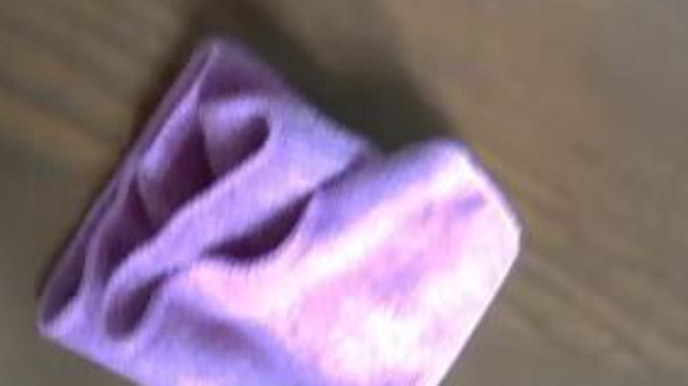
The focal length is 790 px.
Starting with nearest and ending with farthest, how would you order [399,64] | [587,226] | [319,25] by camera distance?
[319,25]
[399,64]
[587,226]

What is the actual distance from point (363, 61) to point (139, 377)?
0.483ft

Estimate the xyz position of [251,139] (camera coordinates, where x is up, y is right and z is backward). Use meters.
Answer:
(0.014, -0.026, -0.222)

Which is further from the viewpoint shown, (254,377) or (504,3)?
(504,3)

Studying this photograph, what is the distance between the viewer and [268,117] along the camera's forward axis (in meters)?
0.215

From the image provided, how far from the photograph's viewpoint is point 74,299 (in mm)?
226

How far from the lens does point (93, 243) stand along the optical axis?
0.774 ft

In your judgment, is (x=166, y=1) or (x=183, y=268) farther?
(x=166, y=1)

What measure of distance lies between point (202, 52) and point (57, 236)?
7.2 centimetres

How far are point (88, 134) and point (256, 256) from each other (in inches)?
2.64

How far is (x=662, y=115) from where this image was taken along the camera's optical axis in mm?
431

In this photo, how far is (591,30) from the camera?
1.277 feet

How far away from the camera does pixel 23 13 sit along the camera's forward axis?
23.5 centimetres

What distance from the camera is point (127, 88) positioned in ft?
0.837

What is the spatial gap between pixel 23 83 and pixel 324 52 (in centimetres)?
10.9

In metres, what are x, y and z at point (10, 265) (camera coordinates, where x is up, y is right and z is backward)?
(-0.022, -0.100, -0.237)

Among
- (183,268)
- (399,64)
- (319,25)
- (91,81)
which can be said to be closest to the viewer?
(183,268)

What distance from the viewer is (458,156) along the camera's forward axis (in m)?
0.259

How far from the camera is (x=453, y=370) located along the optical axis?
1.153 feet

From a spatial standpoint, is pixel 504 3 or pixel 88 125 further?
pixel 504 3

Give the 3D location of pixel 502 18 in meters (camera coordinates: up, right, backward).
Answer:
(0.076, 0.069, -0.352)

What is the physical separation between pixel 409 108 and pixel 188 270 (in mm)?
136

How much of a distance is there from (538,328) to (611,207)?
0.078 metres
